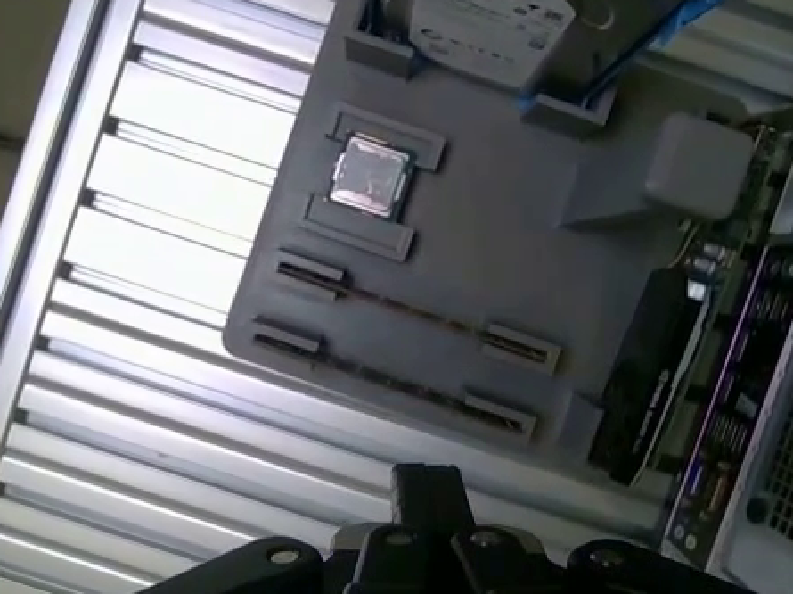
Could you tell me whether the small square silver CPU chip would fit into a gap 8.4 centimetres wide?
=> yes
Distance of the small square silver CPU chip from the lens? A rough figure will do. Write numbers in words.
=> thirty-four centimetres
